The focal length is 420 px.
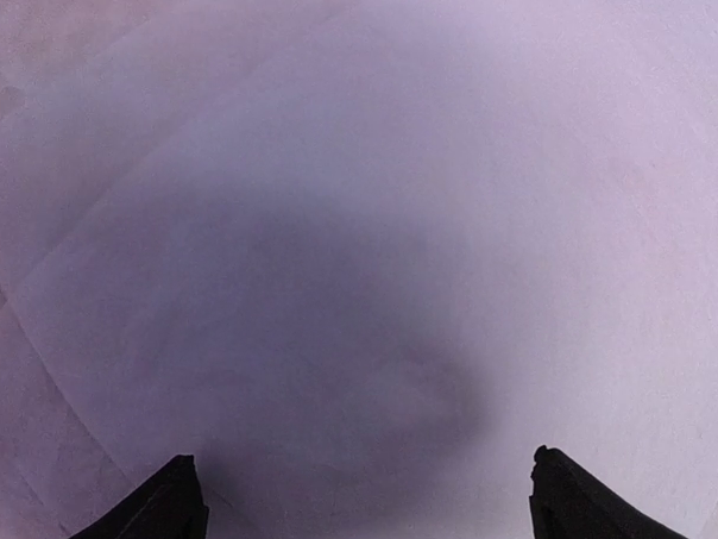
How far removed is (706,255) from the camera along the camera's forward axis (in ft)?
0.469

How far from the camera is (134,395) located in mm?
95

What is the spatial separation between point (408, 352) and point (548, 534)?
61mm

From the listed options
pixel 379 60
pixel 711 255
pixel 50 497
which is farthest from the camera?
pixel 711 255

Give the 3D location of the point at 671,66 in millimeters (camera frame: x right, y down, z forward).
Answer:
(163, -107, 159)

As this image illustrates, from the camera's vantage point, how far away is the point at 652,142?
144mm

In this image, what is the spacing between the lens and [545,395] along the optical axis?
117 mm

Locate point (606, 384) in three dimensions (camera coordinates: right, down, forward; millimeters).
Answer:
(84, 39, 122)

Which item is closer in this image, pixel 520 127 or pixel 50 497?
pixel 50 497

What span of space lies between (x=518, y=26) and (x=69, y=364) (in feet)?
0.623

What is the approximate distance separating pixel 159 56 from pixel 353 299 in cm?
9.5

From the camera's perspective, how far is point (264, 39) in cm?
11.6

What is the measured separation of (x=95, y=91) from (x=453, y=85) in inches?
4.48

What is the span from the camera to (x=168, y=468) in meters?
0.082

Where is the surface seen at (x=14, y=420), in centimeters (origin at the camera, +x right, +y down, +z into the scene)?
(-9.8, 4.3, 8.5)

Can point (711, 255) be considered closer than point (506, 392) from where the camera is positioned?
No

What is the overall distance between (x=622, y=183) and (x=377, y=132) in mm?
96

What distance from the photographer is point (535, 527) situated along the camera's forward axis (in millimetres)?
86

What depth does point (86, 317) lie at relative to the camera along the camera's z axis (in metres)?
0.095

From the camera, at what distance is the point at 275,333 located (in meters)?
0.104

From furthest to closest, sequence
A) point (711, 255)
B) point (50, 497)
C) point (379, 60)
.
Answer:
1. point (711, 255)
2. point (379, 60)
3. point (50, 497)

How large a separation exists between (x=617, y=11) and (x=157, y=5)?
0.682 ft

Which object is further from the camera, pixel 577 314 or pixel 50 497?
pixel 577 314
